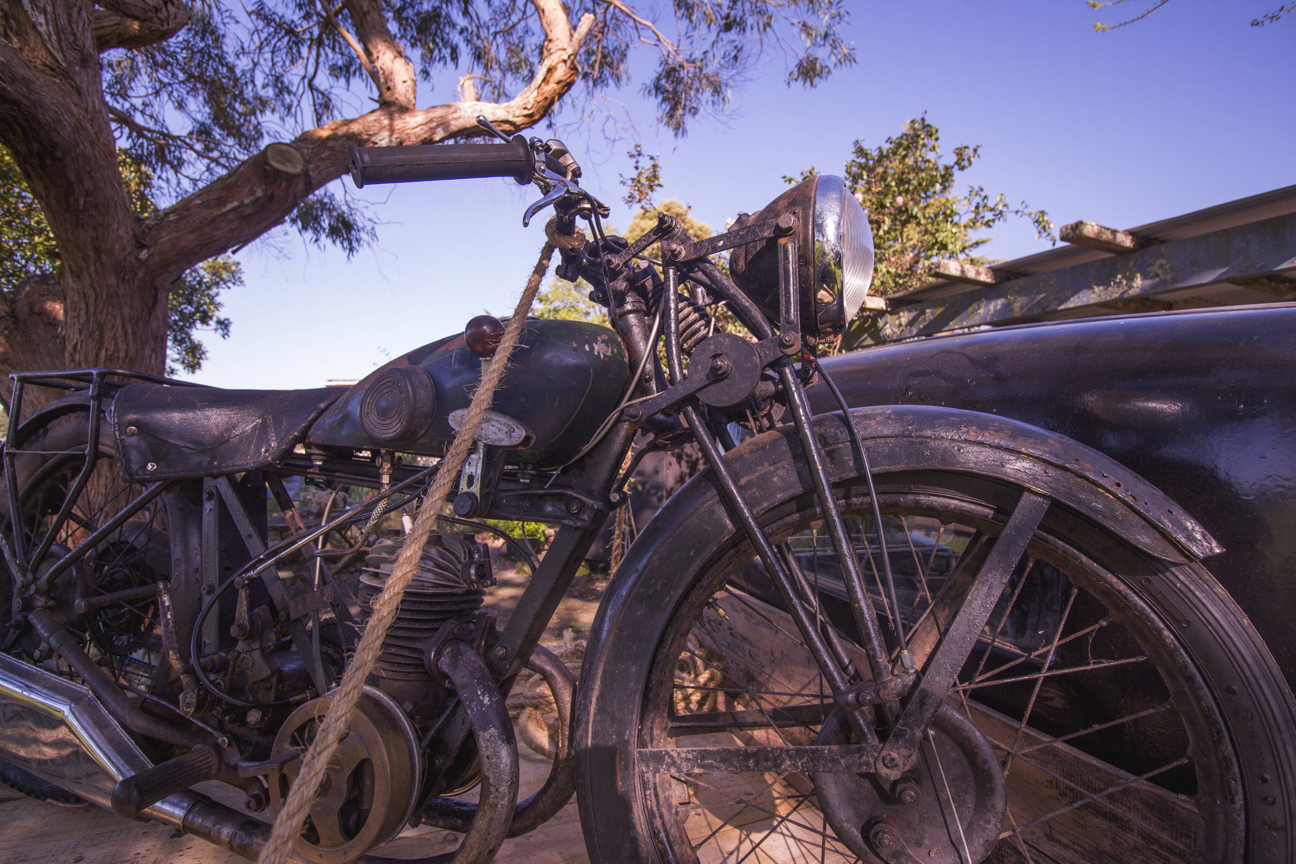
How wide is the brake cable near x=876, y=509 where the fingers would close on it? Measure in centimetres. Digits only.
0.7
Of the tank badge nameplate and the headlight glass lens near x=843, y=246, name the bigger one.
headlight glass lens
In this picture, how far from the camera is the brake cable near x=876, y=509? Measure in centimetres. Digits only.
89.9
